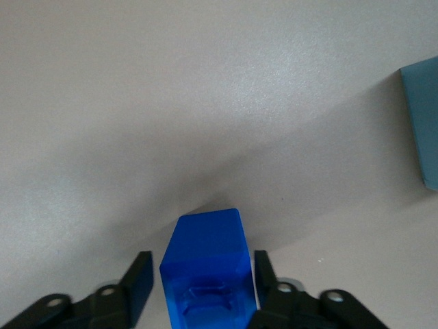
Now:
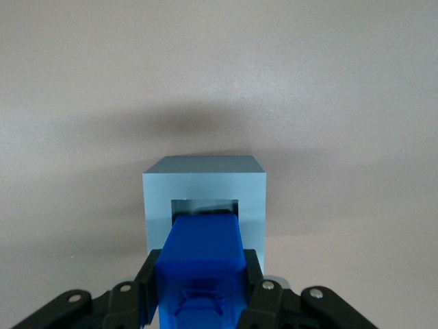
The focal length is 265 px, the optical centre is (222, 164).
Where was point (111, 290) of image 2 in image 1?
on the gripper
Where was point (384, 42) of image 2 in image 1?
out of view
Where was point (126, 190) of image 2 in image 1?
[372, 142]
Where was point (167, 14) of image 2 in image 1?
out of view
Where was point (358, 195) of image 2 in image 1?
out of view
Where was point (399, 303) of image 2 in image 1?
out of view
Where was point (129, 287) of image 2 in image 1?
on the gripper
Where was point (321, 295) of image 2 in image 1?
on the gripper
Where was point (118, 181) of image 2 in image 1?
[357, 134]
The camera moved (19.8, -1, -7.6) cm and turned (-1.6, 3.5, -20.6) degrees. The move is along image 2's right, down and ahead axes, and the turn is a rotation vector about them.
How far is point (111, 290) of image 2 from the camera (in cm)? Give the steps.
In image 1: it moves with the camera, so can't triangulate
Depth by eye ≈ 10.4 cm
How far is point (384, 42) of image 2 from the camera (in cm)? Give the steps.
In image 1: out of view, so can't triangulate
Depth by eye ≈ 25.1 cm
